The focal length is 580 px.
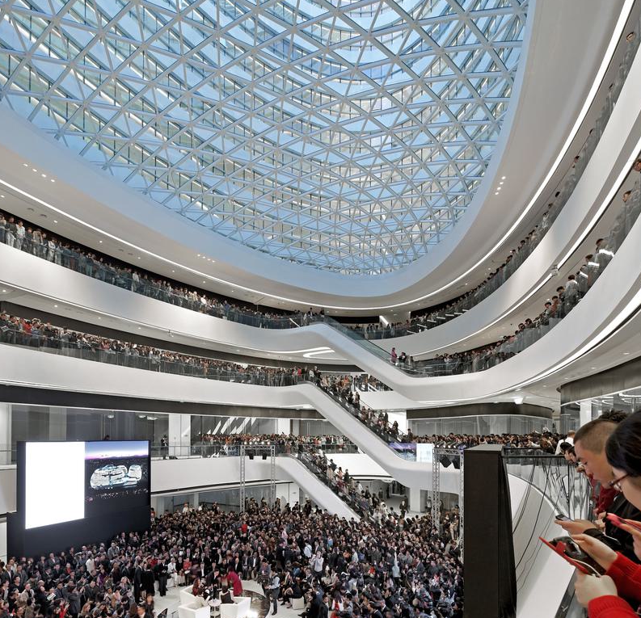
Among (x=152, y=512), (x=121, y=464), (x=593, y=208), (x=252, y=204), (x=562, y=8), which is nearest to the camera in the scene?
(x=562, y=8)

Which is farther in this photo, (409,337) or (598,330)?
(409,337)

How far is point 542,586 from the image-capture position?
7180mm

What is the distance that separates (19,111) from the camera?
22.5 meters

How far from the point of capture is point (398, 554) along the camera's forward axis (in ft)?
60.7

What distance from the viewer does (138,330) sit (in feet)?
106

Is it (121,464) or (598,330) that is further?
(121,464)

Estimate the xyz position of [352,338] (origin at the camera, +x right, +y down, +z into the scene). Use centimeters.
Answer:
(189, 177, 3451)

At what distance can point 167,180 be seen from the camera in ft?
100.0

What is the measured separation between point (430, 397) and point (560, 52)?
17.7 meters

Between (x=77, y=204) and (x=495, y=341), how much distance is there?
24.3 meters

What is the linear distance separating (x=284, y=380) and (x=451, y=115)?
19066 millimetres

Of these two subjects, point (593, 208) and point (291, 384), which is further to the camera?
point (291, 384)

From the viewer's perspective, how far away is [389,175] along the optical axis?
3247 centimetres

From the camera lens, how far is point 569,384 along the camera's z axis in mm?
23376

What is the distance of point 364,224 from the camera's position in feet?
127

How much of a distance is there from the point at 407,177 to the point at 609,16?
1761cm

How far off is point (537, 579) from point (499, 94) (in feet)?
62.5

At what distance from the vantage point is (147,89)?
22495mm

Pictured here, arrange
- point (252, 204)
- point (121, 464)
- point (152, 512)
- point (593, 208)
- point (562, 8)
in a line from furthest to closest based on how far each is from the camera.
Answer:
point (252, 204)
point (152, 512)
point (121, 464)
point (593, 208)
point (562, 8)

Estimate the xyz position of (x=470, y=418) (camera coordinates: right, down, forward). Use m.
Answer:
(9.24, 6.77, 36.32)

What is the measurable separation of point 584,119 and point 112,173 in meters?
21.2

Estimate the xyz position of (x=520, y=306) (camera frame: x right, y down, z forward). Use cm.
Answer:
(852, -11, 2531)
